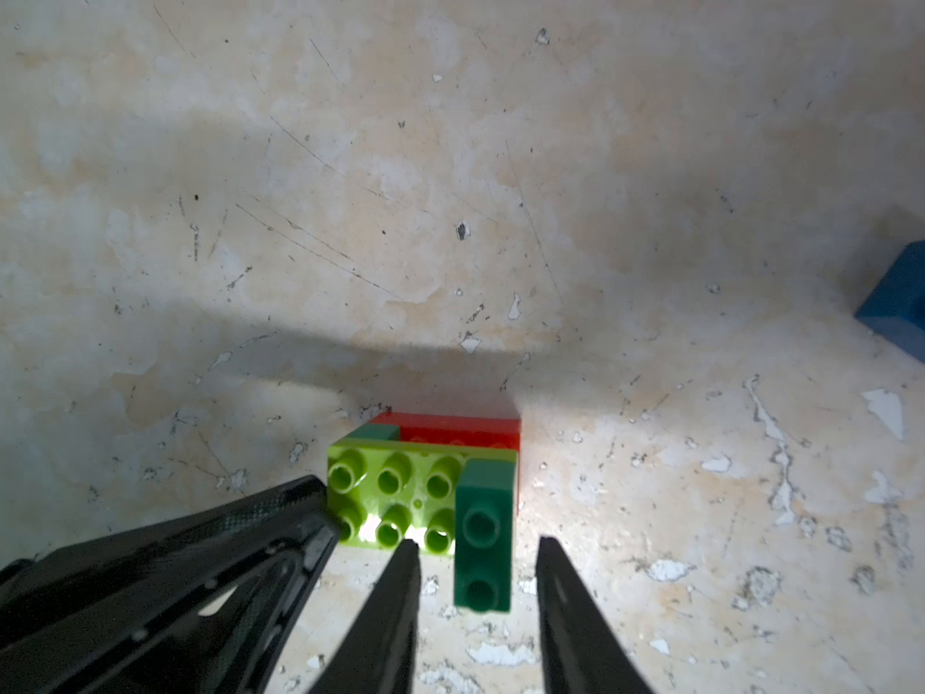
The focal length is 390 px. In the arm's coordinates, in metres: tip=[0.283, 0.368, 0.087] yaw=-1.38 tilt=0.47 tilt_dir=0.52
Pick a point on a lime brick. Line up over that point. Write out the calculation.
Lime brick: pixel (393, 499)
Where the gripper would land: (471, 549)
Gap right in the image ~ -0.028 m
Gap up in the image ~ 0.003 m
Image right, in the arm's axes = (cos(yaw), sin(yaw)) = (cos(-1.38), sin(-1.38)) = (0.190, -0.982)
Image up, in the arm's axes = (-sin(yaw), cos(yaw)) = (0.982, 0.190)
Move = gap right * image right + gap up * image up = -0.028 * (0.190, -0.982) + 0.003 * (0.982, 0.190) = (-0.002, 0.028) m
Target = tip + move = (0.283, 0.368) + (-0.002, 0.028) = (0.281, 0.396) m
Length of the move = sqrt((-0.002)**2 + 0.028**2) = 0.028 m
Lined up already (within 0.02 m)? 0.028 >= 0.02, so no
